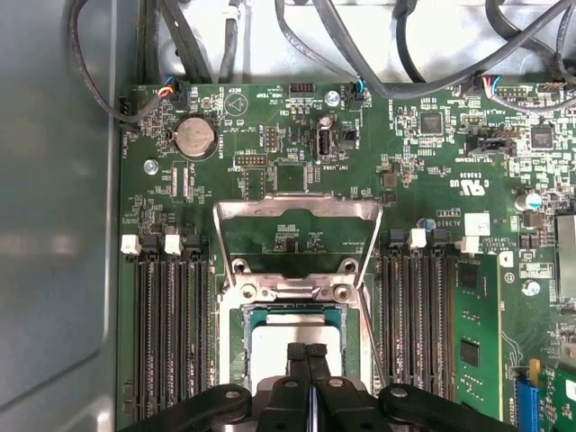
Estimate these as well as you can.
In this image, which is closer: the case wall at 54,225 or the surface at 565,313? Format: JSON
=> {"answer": "case wall at 54,225"}
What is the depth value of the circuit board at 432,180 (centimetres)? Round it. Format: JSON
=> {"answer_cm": 18}
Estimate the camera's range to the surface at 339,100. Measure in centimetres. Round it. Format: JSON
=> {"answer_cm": 19}
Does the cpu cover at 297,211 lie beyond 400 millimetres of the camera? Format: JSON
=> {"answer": false}
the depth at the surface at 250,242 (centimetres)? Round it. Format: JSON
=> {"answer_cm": 18}
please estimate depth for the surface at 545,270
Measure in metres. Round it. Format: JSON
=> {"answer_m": 0.18}
